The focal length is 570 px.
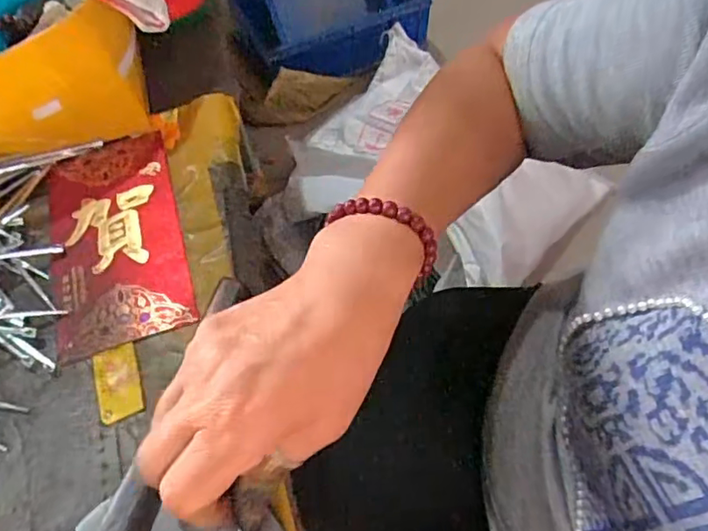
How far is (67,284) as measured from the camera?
366 mm

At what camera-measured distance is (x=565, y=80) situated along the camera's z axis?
0.31m

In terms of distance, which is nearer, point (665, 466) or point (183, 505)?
point (183, 505)

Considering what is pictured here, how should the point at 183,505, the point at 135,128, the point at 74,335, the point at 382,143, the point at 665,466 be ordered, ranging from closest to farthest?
1. the point at 183,505
2. the point at 665,466
3. the point at 74,335
4. the point at 135,128
5. the point at 382,143

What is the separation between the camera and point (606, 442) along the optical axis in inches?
11.56

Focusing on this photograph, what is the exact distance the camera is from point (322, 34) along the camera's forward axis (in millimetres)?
1303

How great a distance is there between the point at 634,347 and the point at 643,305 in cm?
2.1

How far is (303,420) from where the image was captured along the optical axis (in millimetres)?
254

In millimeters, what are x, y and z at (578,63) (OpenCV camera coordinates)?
(122, -110, 308)

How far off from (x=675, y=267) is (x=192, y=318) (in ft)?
0.87

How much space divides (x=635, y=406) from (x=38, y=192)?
1.318 ft

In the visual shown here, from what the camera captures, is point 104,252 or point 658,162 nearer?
point 658,162

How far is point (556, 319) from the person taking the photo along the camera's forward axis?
42.4 centimetres

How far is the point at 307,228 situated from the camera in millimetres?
901

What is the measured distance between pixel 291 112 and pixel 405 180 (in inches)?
35.98

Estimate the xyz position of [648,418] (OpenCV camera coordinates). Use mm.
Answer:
(141, 73, 270)

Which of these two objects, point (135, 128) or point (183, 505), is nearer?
point (183, 505)

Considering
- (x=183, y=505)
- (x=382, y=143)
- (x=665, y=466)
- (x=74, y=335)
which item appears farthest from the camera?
(x=382, y=143)

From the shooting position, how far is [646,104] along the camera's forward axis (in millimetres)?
289

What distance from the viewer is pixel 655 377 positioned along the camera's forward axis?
26.6cm

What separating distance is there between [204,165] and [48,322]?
0.482ft

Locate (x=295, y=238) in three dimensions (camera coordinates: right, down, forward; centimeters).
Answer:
(-9.4, -4.3, 91.9)

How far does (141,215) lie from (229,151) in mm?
79
